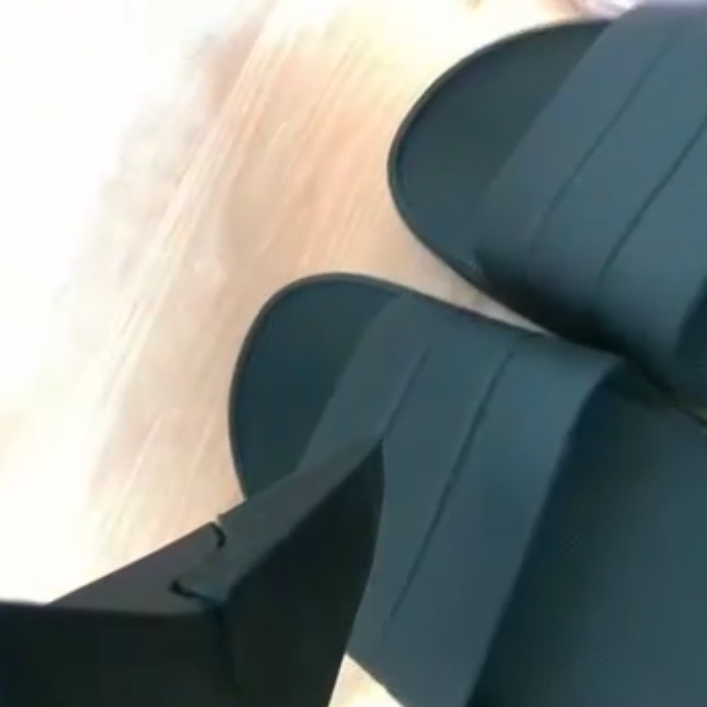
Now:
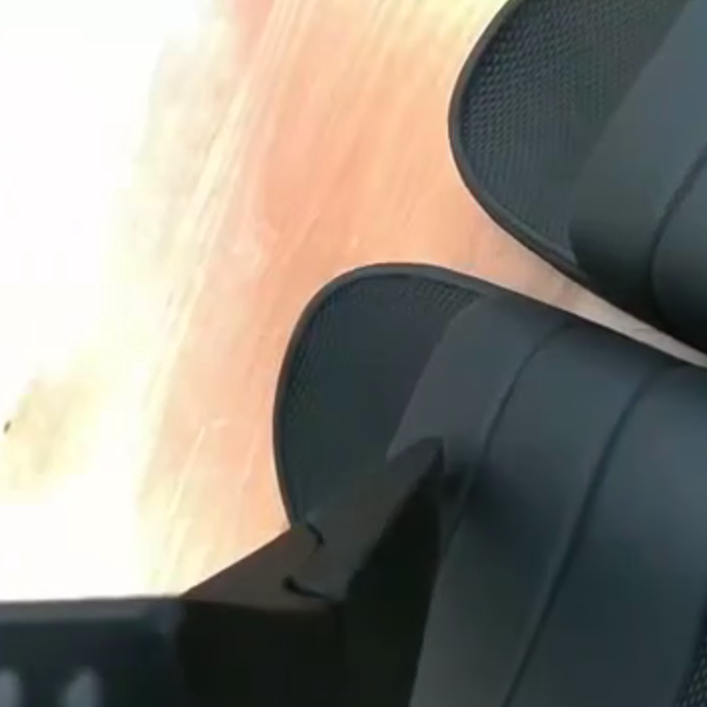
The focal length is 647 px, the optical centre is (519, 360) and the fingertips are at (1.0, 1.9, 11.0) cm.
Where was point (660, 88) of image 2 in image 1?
[537, 142]
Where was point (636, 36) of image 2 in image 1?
[530, 106]
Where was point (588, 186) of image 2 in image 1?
[488, 210]
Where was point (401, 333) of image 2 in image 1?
[336, 328]
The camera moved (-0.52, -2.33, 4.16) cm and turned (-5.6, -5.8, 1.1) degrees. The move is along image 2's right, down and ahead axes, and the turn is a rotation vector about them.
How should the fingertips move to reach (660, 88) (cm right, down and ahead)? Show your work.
In image 1: (537, 142)
Lens distortion: small
With the camera's turn undone = (537, 142) rotated by (5.6, 5.8, -1.1) degrees = (600, 66)
Shift in x = 600 - 660 = -60 px
Pixels from centre = 600 - 519 = 81 px
Depth = (focal length · move right - pixels from centre · move ahead) / shift = (647 · (-0.52) - 81 · 4.16) / (-60) = (-336.44 - 336.96) / (-60) = -673.4 / (-60) = 11.2 cm
Right of the camera = (x - centre x) · depth / focal length = (660 - 519) · 11.2 / 647 = 2.4 cm
Down from the camera = (y - centre y) · depth / focal length = (88 - 360) · 11.2 / 647 = -4.7 cm
From the fingertips = (right, down, depth) - fingertips = (2.4, -4.7, 11.2) - (1.0, 1.9, 11.0) = (1.4, -6.6, 0.2) cm
Between the fingers? no
